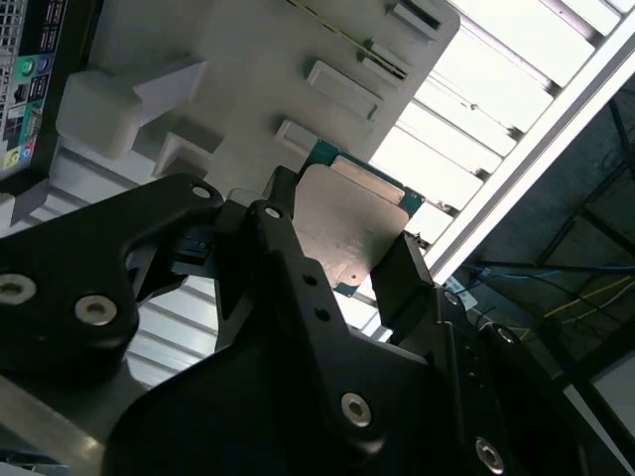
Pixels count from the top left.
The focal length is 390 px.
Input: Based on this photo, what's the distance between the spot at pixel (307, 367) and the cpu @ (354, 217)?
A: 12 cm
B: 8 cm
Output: B
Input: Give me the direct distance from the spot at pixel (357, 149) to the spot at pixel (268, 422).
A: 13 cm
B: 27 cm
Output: B
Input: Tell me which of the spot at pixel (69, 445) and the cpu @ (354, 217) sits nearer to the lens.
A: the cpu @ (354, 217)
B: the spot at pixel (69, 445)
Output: B
